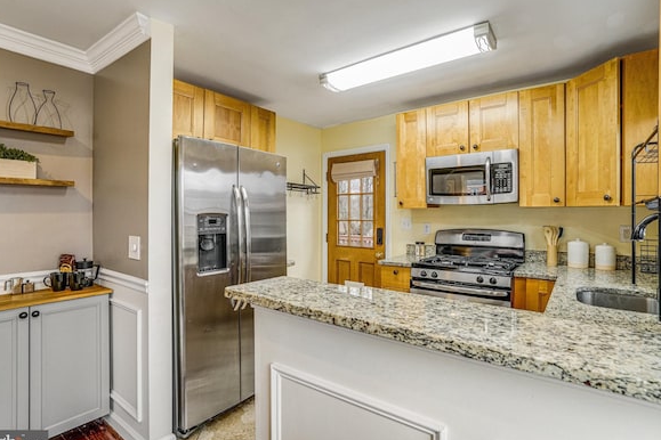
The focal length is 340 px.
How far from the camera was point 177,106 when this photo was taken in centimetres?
252

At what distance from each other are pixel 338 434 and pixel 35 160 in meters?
2.40

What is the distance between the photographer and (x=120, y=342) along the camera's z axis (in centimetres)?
220

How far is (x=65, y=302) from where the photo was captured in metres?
2.08

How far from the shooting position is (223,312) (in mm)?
2285

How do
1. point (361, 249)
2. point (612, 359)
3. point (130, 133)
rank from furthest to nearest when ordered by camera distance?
1. point (361, 249)
2. point (130, 133)
3. point (612, 359)

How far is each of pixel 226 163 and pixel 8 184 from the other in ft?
4.26

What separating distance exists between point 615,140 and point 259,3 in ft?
7.95

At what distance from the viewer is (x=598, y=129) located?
7.66 feet

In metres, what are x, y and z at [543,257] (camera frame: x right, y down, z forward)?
(1.84, 0.32, 2.92)

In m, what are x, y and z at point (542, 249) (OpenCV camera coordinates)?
(1.85, 0.25, 2.94)

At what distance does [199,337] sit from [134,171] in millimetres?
1097

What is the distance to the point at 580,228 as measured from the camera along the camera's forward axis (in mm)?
2775

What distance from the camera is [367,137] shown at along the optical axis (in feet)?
12.9

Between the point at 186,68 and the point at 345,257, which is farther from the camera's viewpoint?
the point at 345,257

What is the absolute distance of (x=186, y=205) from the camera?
2.06m

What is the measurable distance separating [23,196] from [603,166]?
3875 millimetres

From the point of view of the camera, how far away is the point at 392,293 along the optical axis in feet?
3.85

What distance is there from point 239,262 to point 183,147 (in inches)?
33.1

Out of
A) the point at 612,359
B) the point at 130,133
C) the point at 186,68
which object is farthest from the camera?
the point at 186,68

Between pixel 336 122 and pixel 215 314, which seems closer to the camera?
pixel 215 314

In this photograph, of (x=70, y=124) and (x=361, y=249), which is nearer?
(x=70, y=124)

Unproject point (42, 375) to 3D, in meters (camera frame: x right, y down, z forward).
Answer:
(-1.66, 0.90, 2.01)
